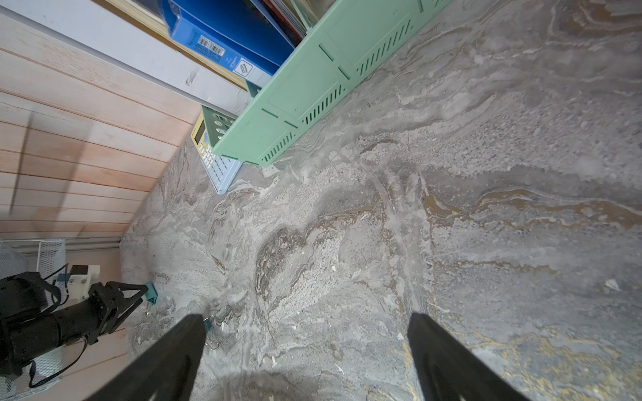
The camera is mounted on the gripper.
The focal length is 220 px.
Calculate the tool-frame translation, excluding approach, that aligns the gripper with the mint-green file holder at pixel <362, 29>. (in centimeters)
Move 4.6 cm right and 12.3 cm up.
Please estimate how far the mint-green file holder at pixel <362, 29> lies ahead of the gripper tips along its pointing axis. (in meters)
0.177 m.
